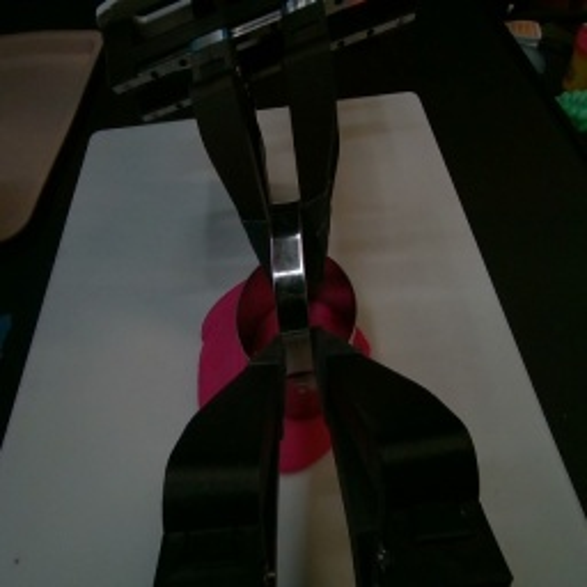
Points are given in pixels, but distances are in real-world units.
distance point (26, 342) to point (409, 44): 35.2 centimeters
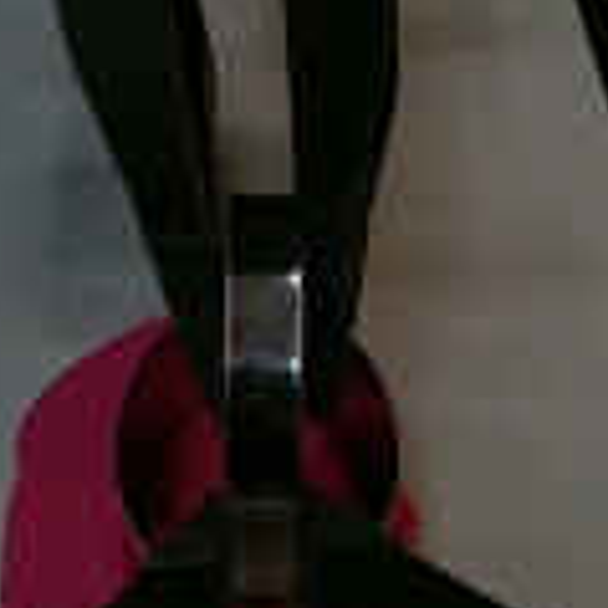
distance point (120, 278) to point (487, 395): 8.9 centimeters
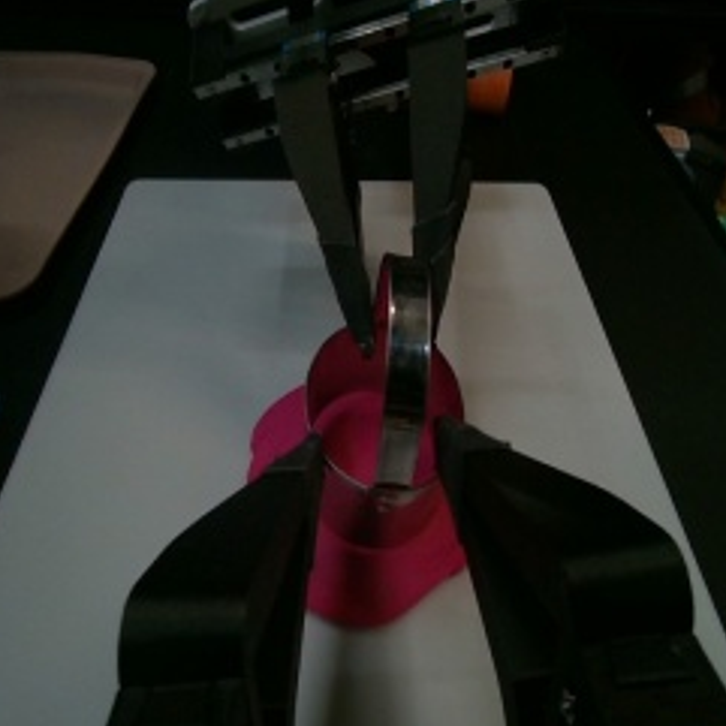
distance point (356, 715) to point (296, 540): 7.0 centimeters
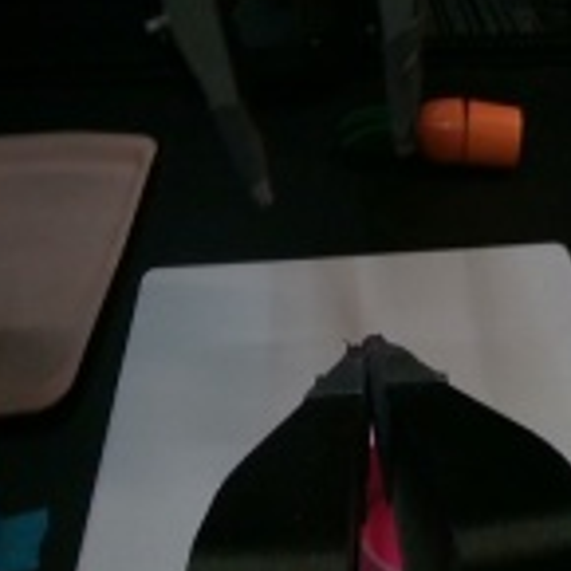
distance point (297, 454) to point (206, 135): 43.2 centimeters
